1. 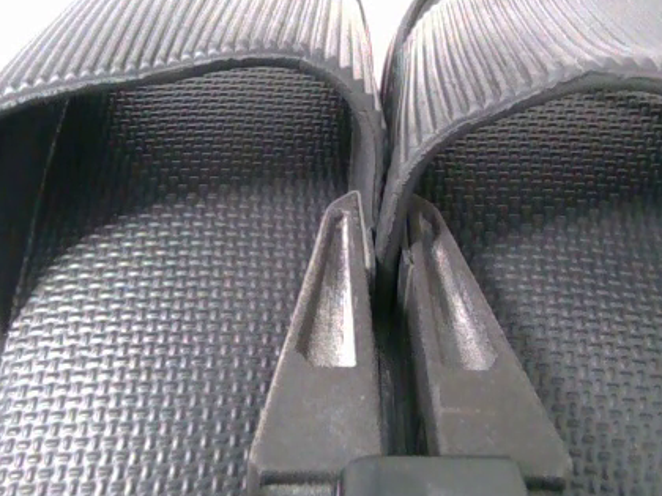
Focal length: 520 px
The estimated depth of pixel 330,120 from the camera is 15 centimetres.
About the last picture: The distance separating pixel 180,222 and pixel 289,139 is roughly 4 centimetres.
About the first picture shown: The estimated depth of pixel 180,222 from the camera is 15 centimetres.
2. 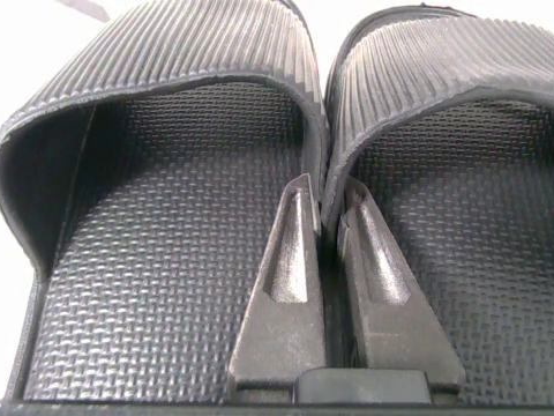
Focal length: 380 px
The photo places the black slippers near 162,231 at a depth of 13 centimetres.
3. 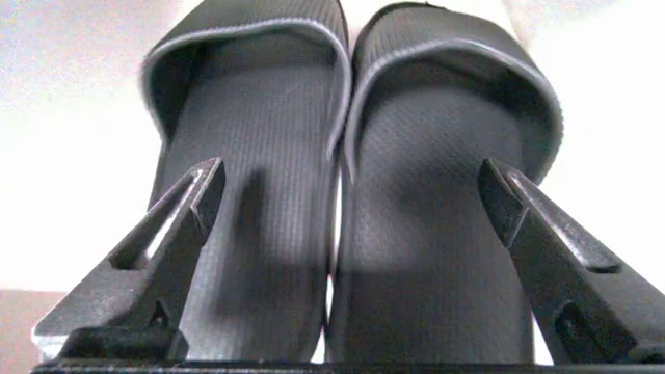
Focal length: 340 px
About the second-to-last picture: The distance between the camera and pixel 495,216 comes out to 13 centimetres.
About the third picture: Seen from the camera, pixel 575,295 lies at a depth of 8 centimetres.
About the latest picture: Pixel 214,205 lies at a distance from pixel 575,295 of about 10 centimetres.
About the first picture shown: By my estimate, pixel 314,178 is 15 centimetres from the camera.
